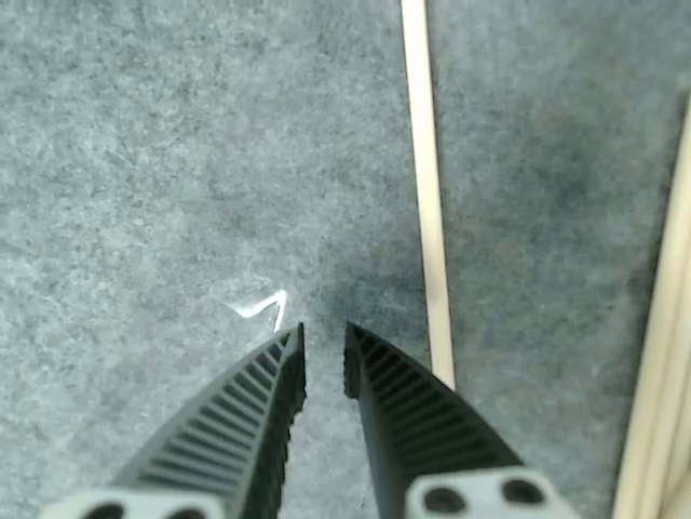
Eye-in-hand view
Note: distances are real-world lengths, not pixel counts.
Measured point to point, point column 56, row 305 and point column 444, row 193 are 0.114 m apart.
Between point column 556, row 174 and point column 641, row 401, the distance is 0.067 m.
The distance between the lens and point column 333, row 200 is 0.132 m.
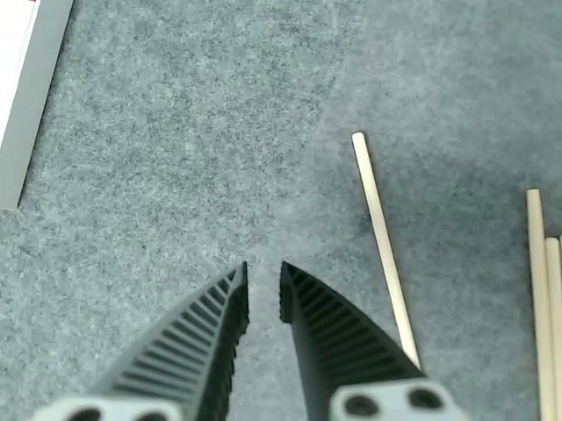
Measured point to point, point column 115, row 24 and point column 446, row 106 are 0.178 m apart.
Between point column 349, row 193 and point column 355, row 346, the distance is 0.111 m.
The distance between the lens and point column 349, row 193 is 0.194 m.
